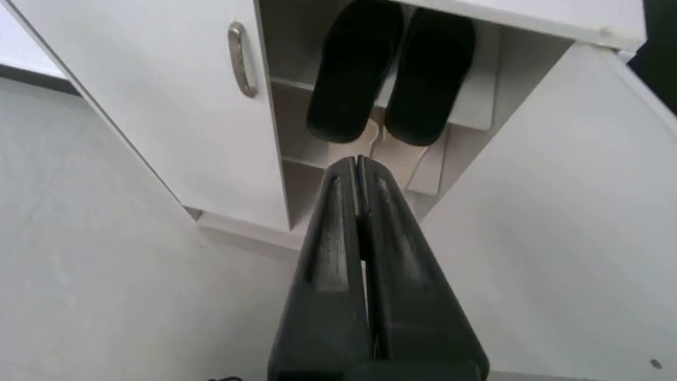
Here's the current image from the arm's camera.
**Estimate the true distance between the point at (x=321, y=130) and the black slippers at (x=355, y=66). I need it in centimeters. Format: JSON**
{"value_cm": 9.4}

**What's the camera depth reading for the black slippers at (x=355, y=66) (centimeters)? Format: JSON**
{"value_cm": 50.0}

**Is the point at (x=82, y=109) out past 200 centimetres from the camera? Format: JSON**
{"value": false}

**Where along the depth axis is the point at (x=321, y=130), counting from the camera (centimeters)? Format: JSON**
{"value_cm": 48.5}

**Say the depth of the point at (x=361, y=82). I need it in centimeters. Format: JSON**
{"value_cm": 49.4}

**Guess how far the point at (x=326, y=18) is from the lens. I need it in centimeters. Format: JSON**
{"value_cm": 55.2}

